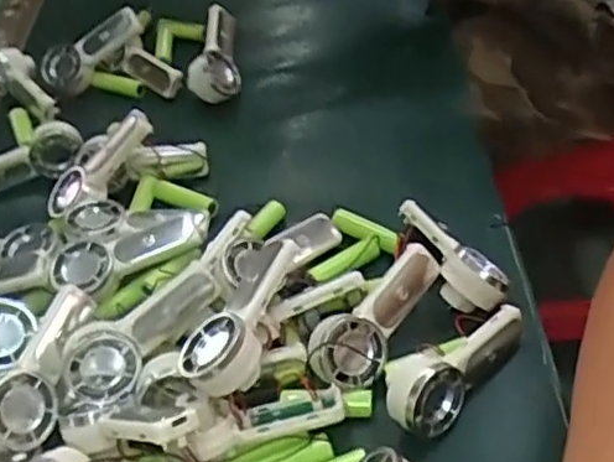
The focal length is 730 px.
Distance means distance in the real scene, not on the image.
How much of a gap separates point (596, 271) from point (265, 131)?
92.1 centimetres

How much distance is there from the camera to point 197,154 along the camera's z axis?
52.4cm

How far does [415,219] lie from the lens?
456mm

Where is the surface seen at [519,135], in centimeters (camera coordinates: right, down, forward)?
(23.7, -10.6, 81.3)

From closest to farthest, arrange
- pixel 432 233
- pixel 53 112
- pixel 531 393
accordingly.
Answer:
pixel 531 393 → pixel 432 233 → pixel 53 112

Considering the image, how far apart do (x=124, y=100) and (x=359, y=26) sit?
242 millimetres

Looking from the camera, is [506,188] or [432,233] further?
[506,188]

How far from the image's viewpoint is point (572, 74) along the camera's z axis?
0.77 metres

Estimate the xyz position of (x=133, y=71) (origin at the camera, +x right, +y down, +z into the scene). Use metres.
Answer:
(-0.145, -0.133, 0.608)

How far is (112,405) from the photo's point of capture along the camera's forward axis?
0.39 metres

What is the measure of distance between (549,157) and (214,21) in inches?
17.32

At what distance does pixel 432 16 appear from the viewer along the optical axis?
25.79 inches

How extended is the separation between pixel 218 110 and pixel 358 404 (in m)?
0.28

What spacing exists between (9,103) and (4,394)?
1.072ft

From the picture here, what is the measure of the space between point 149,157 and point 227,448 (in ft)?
0.80

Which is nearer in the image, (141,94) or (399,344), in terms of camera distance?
(399,344)

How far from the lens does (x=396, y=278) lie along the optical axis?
0.41m

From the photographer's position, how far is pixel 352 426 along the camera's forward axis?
1.276ft

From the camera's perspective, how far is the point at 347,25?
71.8 cm

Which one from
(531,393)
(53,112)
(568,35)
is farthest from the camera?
(568,35)

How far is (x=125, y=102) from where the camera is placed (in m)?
0.62

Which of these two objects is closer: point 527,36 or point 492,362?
point 492,362

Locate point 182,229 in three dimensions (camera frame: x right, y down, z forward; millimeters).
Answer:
(-79, -1, 466)
